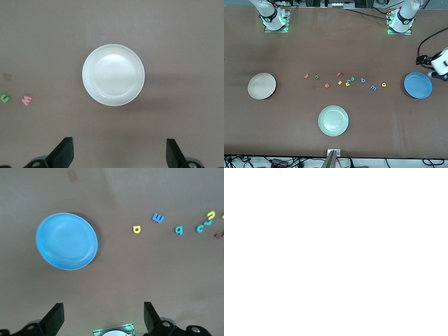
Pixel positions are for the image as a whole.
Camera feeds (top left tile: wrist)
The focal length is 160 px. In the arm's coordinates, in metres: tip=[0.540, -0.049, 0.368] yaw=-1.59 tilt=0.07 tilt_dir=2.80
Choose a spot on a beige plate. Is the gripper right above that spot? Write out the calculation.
Beige plate: at (113, 75)
Going straight down, the gripper lands at: (129, 81)
Offset right in the picture ≈ -0.052 m
Offset up in the picture ≈ 0.020 m
Picture right, in the arm's axes = (cos(yaw), sin(yaw)) = (cos(-1.59), sin(-1.59)) = (-0.019, -1.000)
Picture up, in the arm's axes = (-sin(yaw), cos(yaw)) = (1.000, -0.019)
Move = offset right * picture right + offset up * picture up = -0.052 * (-0.019, -1.000) + 0.020 * (1.000, -0.019) = (0.021, 0.052) m
Target = tip + move = (0.540, -0.049) + (0.021, 0.052) = (0.561, 0.003) m
Distance to move = sqrt(0.021^2 + 0.052^2) = 0.056 m
Lined up (within 0.02 m)? 0.056 >= 0.02, so no
